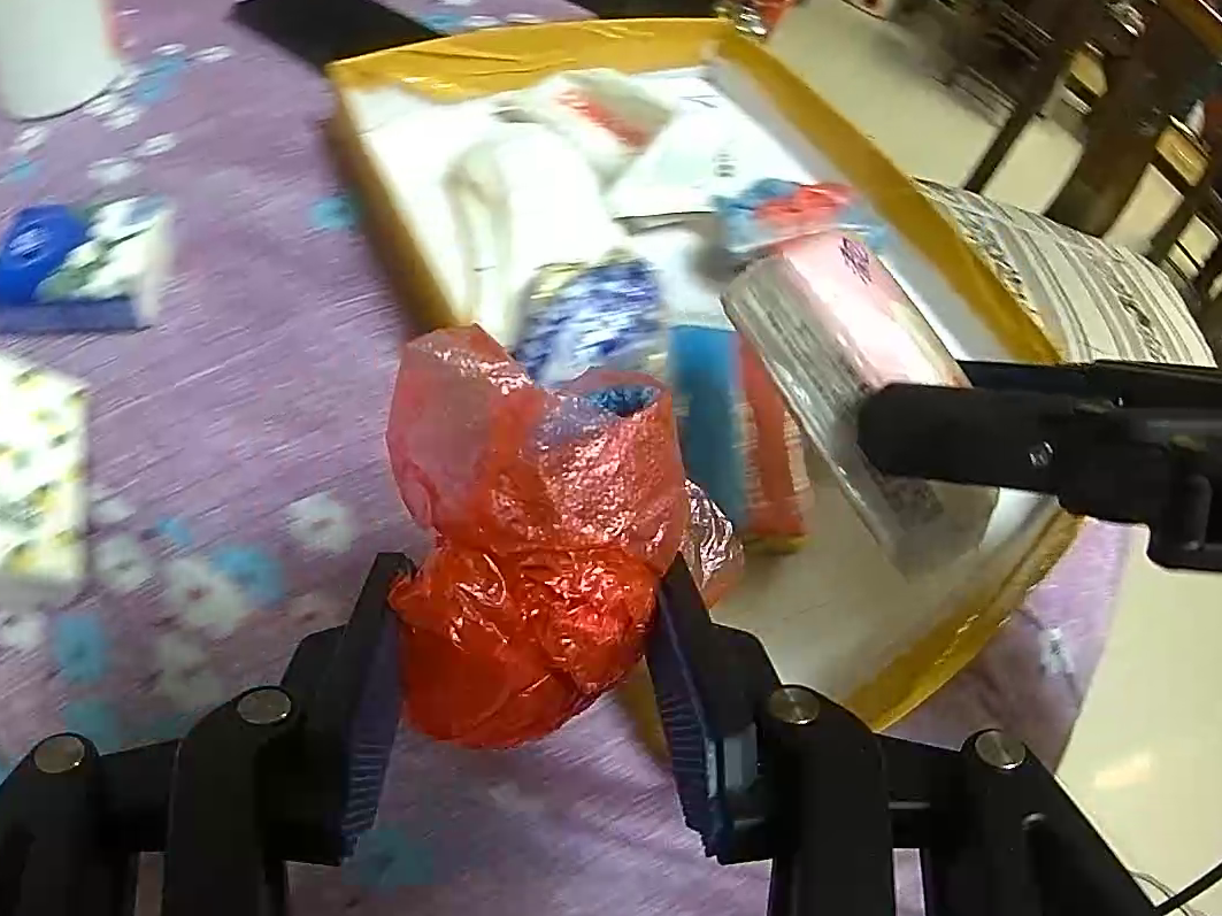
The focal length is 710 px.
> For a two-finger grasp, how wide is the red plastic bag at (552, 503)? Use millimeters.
About 39mm.
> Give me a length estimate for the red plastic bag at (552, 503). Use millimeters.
About 55mm.
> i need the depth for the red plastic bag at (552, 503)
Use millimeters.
About 96mm.
